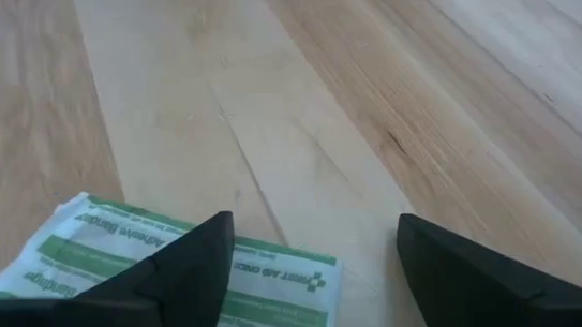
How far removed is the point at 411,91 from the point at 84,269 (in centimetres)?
12.3

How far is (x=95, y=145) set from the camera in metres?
0.120

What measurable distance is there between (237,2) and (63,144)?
95mm

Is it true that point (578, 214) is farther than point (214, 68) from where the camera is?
No

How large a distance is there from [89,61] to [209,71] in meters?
0.050

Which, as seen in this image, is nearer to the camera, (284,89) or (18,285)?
(18,285)

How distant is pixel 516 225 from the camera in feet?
0.349

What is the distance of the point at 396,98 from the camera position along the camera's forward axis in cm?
13.2

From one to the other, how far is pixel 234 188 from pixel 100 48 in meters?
0.089

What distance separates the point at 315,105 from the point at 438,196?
53mm

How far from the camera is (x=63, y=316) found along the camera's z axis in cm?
3.6

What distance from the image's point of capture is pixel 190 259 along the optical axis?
0.073 metres

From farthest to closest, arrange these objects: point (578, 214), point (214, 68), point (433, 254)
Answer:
point (214, 68) > point (578, 214) > point (433, 254)

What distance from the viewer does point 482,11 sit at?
0.158m

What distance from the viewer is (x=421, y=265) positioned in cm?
9.2

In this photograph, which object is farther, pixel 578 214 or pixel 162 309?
pixel 578 214

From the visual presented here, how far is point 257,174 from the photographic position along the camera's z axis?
0.375 ft

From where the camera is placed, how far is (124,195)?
11.0cm

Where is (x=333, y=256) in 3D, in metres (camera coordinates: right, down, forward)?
(0.012, 0.027, 0.101)

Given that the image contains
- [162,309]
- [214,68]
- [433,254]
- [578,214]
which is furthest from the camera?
[214,68]

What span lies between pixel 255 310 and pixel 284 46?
103 mm

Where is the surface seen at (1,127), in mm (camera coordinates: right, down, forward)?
(-105, -13, 123)

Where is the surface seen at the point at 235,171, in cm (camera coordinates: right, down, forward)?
(-1.8, 0.3, 11.5)
